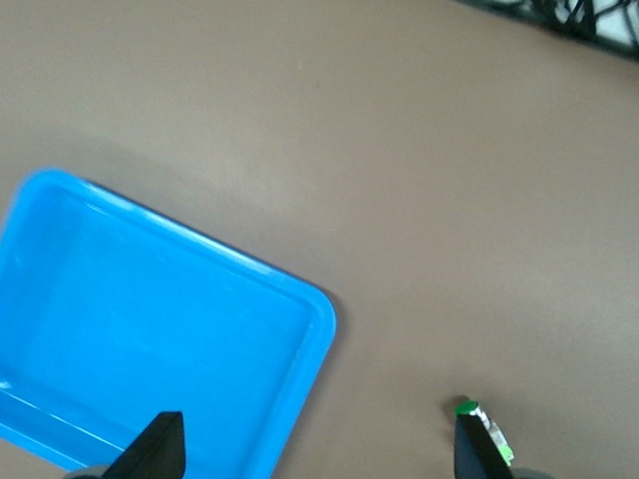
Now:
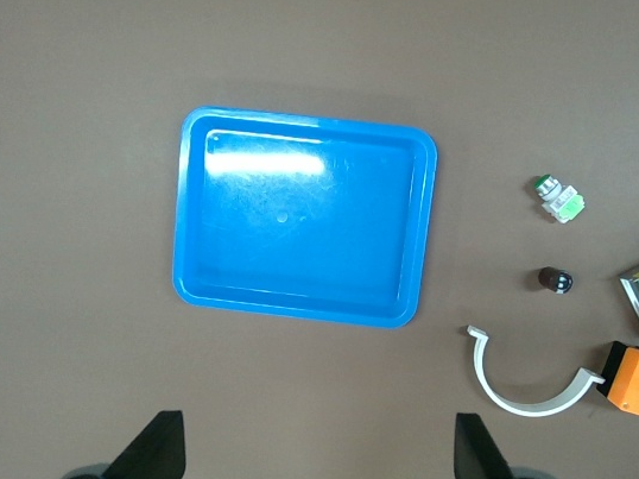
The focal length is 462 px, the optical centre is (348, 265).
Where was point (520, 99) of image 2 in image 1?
[470, 292]
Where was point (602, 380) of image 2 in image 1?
out of view
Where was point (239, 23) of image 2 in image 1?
[147, 80]
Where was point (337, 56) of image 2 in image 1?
[255, 161]
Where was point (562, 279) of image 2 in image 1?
out of view
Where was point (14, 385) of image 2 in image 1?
out of view
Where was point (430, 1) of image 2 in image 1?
[392, 134]
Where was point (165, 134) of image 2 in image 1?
[9, 184]
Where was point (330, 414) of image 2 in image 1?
out of view
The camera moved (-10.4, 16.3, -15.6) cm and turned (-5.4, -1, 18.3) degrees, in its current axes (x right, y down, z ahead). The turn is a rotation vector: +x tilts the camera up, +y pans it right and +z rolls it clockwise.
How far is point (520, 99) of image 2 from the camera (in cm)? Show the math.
Match in image 1: (470, 292)
Lens distortion: small
Corrected for the turn = (470, 292) rotated by (5.4, 1, -18.3) degrees = (474, 208)
Shift in y = 208 − 99 = 109 px
Pixels from centre = 208 − 265 = -57 px
Depth = (focal length × move down − pixels from centre × move ahead) / shift = (462 × 16.3 − (-57) × (-15.6)) / 109 = (7530.6 − 889.2) / 109 = 6641.4 / 109 = 60.9 cm
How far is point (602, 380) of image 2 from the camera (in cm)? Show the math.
Match in image 1: out of view, so can't triangulate
Depth ≈ 62.2 cm
